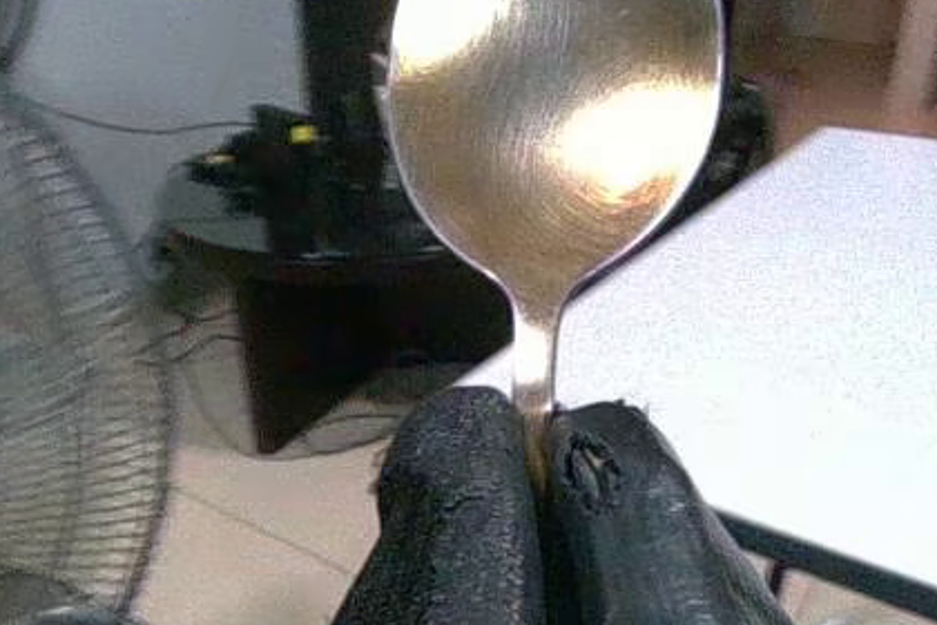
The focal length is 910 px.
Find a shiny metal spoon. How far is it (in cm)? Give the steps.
Position in the image: (554, 79)
Edge pixels: (395, 152), (703, 152)
Span in pixels = 703 - 395 = 308 px
Physical span ≈ 3.8 cm
Depth = focal length · physical span / span in pixels = 910 · 3.8 / 308 = 11.2 cm
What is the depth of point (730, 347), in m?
0.499
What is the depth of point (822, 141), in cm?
84.3
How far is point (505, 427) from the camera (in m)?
0.085
